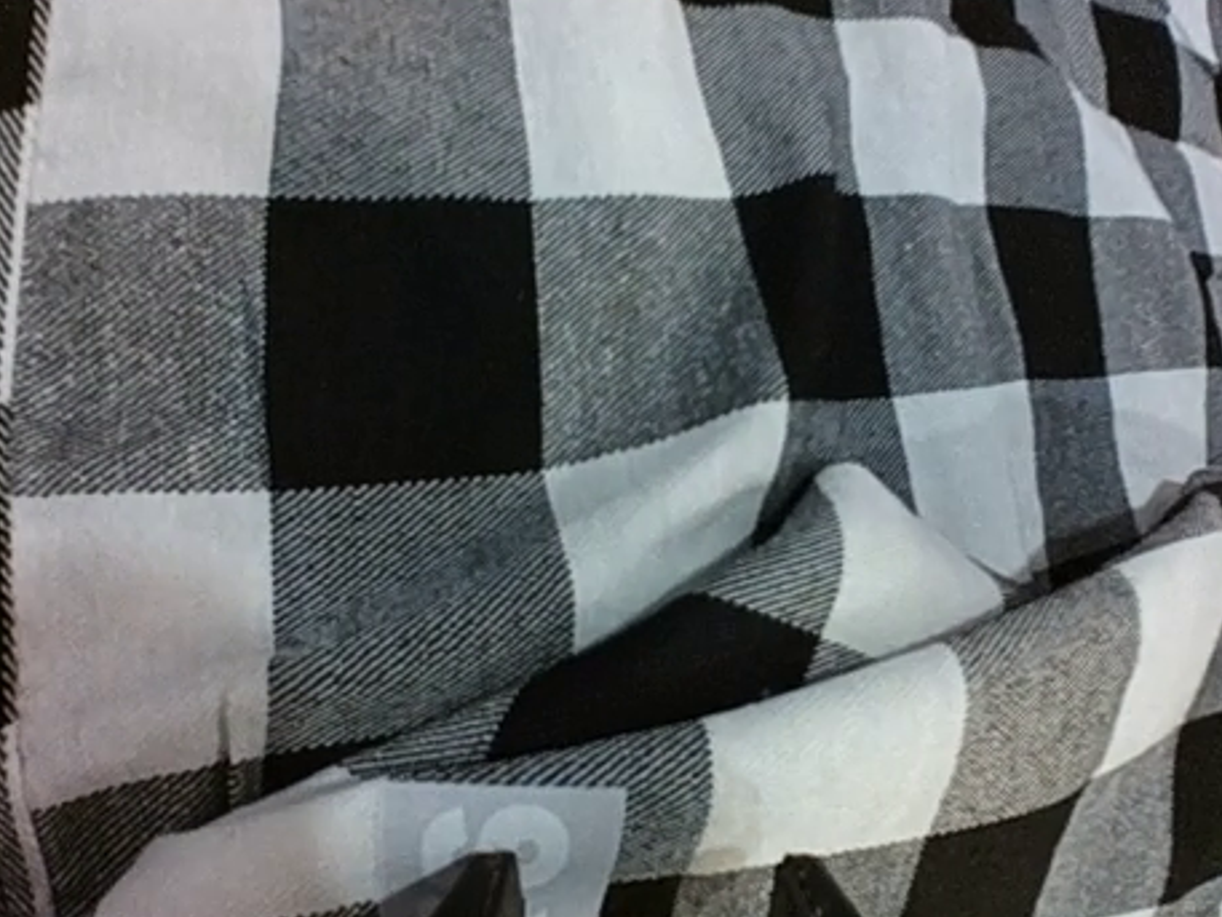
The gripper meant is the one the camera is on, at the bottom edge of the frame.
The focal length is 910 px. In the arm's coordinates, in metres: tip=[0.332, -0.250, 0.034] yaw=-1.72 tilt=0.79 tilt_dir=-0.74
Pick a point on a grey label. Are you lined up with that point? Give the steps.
Grey label: at (496, 824)
Spot straight below the gripper: (621, 885)
Error right in the image ≈ -0.014 m
Error up in the image ≈ 0.009 m
Image right, in the arm's axes = (cos(yaw), sin(yaw)) = (cos(-1.72), sin(-1.72)) = (-0.149, -0.989)
Image up, in the arm's axes = (-sin(yaw), cos(yaw)) = (0.989, -0.149)
Move = error right × image right + error up × image up = -0.014 × (-0.149, -0.989) + 0.009 × (0.989, -0.149) = (0.011, 0.013) m
Goal = tip + move = (0.332, -0.250) + (0.011, 0.013) = (0.343, -0.237) m
Length of the move = √(0.011² + 0.013²) = 0.017 m
Lined up (within 0.02 m)? 0.017 < 0.02, so yes
